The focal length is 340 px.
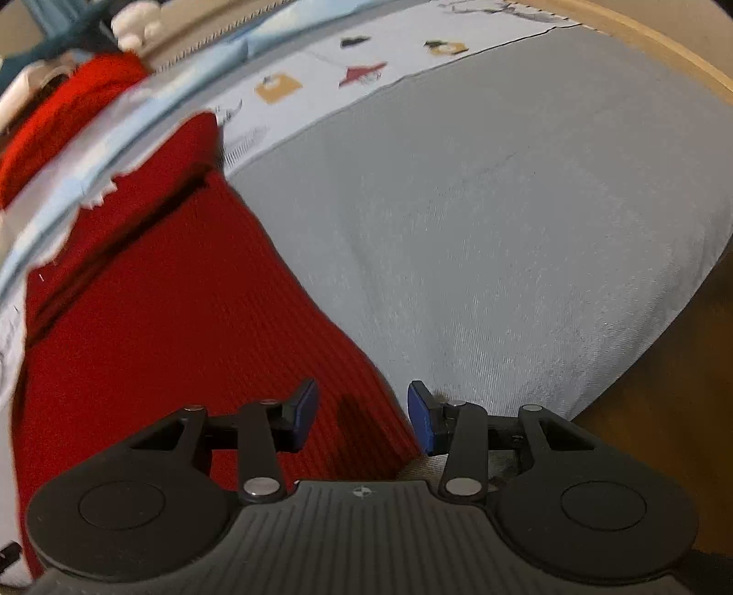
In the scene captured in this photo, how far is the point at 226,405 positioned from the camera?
0.672ft

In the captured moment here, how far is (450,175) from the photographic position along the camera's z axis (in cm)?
27.5

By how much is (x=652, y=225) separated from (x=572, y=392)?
0.167 metres

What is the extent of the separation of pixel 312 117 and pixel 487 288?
31.7 cm

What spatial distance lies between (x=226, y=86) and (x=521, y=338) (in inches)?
27.27

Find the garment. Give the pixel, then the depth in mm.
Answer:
[183,330], 247 mm

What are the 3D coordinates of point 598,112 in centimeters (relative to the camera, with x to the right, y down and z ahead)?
(26.4, -22.0, 27.1)

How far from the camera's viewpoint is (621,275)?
0.630 ft

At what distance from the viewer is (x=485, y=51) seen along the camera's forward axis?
374mm

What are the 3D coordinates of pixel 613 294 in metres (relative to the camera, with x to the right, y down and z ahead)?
(0.170, -0.009, 0.188)

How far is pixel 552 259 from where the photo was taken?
0.701 feet

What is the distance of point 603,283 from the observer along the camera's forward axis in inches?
7.64

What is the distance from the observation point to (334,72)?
0.433 metres

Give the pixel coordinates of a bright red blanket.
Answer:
[60,119]

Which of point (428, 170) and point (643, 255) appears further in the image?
point (428, 170)

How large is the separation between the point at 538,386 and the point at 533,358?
0.70 inches

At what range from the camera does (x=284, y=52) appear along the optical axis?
1.802ft

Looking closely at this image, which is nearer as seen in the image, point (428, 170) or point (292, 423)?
point (292, 423)

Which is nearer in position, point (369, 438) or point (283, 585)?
point (283, 585)
